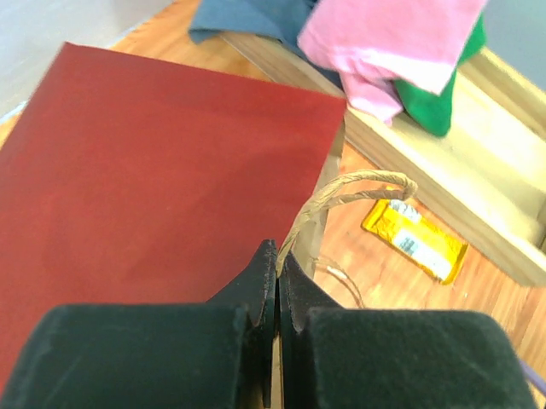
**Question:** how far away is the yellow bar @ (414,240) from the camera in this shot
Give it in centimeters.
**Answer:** 40.6 cm

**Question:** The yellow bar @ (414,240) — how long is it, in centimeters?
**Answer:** 12.9 cm

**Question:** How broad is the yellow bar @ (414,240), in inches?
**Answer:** 2.1 in

